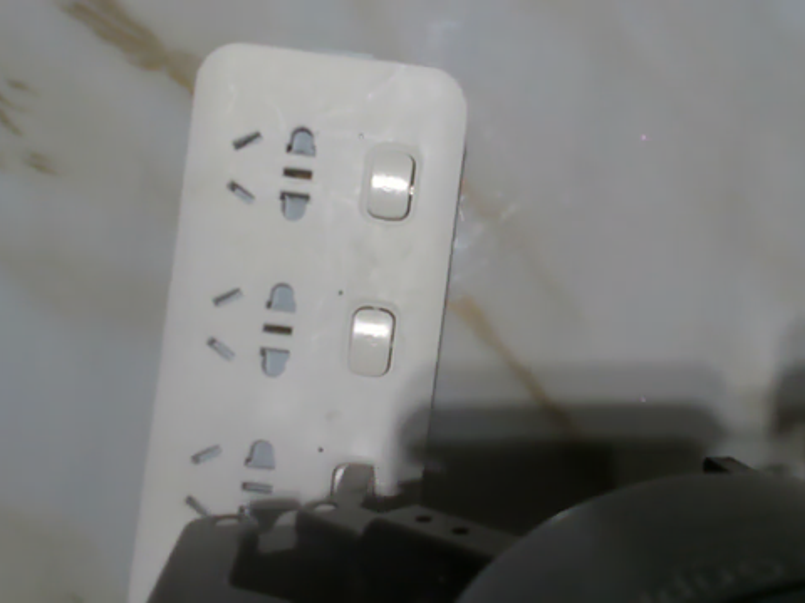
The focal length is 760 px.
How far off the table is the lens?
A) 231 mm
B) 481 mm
A

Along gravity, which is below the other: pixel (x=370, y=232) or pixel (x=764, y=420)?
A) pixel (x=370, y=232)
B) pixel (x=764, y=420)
B

